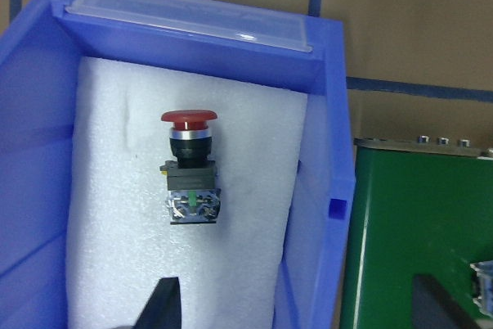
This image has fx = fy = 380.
In this image, is the red-capped button at (185, 119) less than 20 cm from the tips of the fingers? (yes/no)
Answer: Yes.
